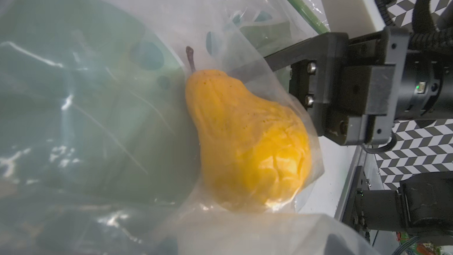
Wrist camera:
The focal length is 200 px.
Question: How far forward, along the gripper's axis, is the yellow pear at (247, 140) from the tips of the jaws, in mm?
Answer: 17 mm

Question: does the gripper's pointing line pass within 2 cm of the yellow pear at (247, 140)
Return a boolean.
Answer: false

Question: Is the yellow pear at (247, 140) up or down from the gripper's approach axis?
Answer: up

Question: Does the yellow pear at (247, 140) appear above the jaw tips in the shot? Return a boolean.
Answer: true

